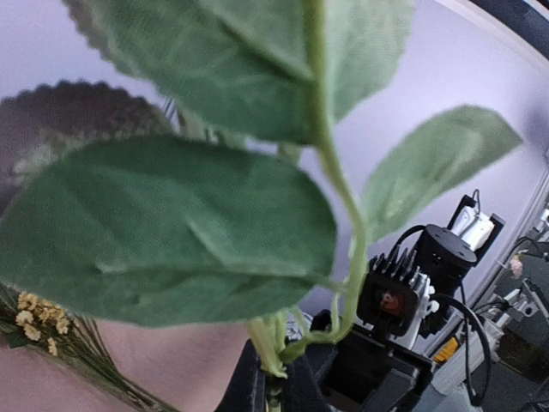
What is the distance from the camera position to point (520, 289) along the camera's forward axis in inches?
24.32

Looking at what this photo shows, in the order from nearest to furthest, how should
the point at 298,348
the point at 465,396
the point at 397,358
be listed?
the point at 298,348 < the point at 397,358 < the point at 465,396

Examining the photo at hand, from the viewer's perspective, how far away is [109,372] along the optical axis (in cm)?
28.1

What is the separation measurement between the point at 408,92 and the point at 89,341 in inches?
32.07

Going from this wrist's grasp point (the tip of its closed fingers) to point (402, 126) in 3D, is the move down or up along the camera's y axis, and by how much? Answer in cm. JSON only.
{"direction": "up", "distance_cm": 23.9}

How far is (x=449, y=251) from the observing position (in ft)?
0.662

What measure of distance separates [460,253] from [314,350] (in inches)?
5.68

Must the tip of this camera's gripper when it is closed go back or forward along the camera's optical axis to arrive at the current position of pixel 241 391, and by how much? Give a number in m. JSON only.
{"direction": "back", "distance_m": 0.032}

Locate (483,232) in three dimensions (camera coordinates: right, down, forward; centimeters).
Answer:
(32.6, 4.6, 36.9)

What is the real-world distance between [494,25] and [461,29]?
1.602 m

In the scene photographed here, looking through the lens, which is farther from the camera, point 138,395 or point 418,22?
point 418,22

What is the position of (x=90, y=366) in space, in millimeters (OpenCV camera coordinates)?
(-222, 201, 272)

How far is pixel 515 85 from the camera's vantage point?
55.7 cm

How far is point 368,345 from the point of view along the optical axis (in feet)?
0.584

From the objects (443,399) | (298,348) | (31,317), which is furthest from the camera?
(443,399)

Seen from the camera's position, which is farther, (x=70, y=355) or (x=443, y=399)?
(x=443, y=399)

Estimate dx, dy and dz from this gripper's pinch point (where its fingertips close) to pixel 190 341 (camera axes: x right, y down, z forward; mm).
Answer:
(-137, 182, 350)

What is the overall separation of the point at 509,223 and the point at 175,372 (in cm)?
84.9

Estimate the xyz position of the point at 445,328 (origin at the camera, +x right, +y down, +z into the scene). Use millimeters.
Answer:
(500, 362, 686)

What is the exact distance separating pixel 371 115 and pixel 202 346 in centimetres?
62.8

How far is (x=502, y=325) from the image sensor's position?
2.013 feet

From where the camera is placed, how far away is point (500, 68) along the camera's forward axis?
0.563 meters

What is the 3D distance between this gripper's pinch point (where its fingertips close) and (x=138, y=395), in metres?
0.316

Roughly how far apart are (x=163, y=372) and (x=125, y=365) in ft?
0.187

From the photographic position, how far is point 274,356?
0.250 ft

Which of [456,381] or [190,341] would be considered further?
[456,381]

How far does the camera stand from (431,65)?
0.617 metres
